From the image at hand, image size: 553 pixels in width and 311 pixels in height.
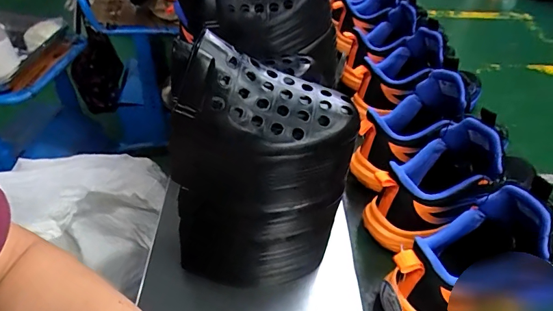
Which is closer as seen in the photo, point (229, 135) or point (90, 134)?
point (229, 135)

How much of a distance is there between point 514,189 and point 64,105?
155.8 cm

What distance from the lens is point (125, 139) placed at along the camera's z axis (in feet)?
5.251

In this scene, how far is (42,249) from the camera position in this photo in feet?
0.909

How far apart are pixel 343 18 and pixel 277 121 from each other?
0.645m

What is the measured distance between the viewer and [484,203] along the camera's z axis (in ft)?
1.310

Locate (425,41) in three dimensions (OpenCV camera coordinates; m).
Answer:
(0.241, -0.184, 0.638)

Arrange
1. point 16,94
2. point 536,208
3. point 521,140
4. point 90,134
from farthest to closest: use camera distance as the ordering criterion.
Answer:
1. point 90,134
2. point 16,94
3. point 521,140
4. point 536,208

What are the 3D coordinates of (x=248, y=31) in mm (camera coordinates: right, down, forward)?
(-35, -152, 483)

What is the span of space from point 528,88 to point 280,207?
2.526 ft

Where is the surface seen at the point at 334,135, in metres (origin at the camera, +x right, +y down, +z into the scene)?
(0.047, -0.016, 0.323)

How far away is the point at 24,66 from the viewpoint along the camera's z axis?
3.720 ft

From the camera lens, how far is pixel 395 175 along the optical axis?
0.433 meters

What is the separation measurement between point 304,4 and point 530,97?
0.660 meters

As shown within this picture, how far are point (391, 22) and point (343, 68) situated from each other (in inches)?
5.21

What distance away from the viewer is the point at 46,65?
116.8 centimetres

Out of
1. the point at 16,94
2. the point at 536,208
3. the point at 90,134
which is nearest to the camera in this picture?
the point at 536,208

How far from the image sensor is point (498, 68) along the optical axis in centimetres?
85.8

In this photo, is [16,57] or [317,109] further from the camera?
[16,57]

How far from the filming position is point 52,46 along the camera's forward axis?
1.209 meters

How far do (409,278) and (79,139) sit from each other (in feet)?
4.875

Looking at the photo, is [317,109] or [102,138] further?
[102,138]

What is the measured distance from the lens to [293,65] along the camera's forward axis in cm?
41.3
